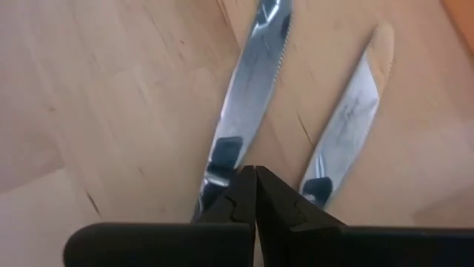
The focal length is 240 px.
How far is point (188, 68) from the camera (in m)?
0.108
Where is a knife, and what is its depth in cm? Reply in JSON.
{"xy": [341, 142], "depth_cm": 10.8}
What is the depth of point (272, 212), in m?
0.071
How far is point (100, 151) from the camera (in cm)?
10.3
